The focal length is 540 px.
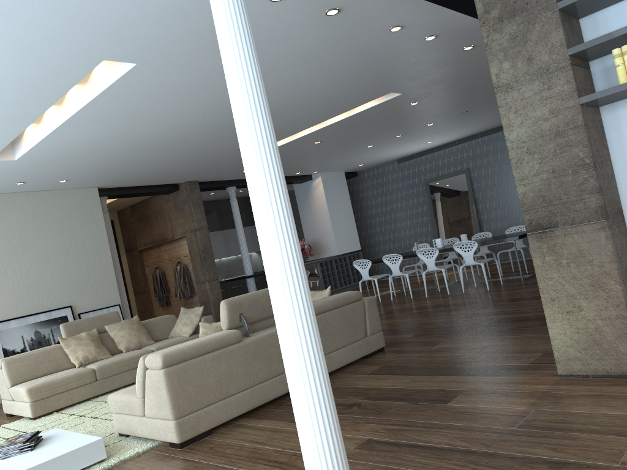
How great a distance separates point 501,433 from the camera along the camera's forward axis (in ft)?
9.77

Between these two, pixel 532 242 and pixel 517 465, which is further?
pixel 532 242

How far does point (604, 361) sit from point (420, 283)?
27.2 feet

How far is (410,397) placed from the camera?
13.0 feet

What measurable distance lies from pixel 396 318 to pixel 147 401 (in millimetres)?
4328

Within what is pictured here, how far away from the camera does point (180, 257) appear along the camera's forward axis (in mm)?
11137

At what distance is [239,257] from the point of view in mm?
14944

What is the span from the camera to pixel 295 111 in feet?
23.0

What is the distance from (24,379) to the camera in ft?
20.9

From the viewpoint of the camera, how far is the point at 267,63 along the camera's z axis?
510 centimetres

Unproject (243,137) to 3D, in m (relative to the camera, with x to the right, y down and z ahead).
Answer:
(-0.30, -0.42, 2.33)

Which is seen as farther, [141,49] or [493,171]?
[493,171]

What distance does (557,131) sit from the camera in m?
3.50

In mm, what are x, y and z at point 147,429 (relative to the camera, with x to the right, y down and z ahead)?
(-1269, 1484, 4145)

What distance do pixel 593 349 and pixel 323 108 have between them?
4.68 meters

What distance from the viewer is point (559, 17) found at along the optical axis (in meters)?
3.40

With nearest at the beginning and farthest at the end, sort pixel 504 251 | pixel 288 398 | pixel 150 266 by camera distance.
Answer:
pixel 288 398 < pixel 504 251 < pixel 150 266

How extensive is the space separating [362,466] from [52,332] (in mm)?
6739

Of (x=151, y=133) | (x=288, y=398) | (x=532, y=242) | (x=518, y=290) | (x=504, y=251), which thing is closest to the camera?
(x=532, y=242)

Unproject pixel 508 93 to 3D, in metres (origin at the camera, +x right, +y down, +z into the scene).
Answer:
(1.32, -0.96, 3.68)

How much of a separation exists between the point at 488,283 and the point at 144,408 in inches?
263

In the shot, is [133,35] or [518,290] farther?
[518,290]

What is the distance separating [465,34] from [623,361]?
350 cm
